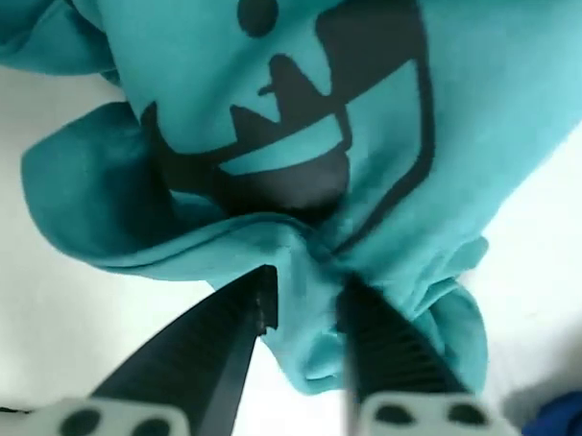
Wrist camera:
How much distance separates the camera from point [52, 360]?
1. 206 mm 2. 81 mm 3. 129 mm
1
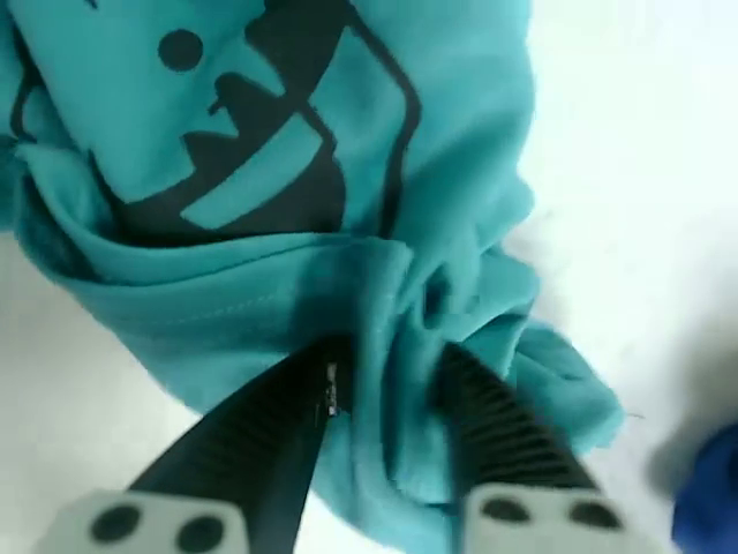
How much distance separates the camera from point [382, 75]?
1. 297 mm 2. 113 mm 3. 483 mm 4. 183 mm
2
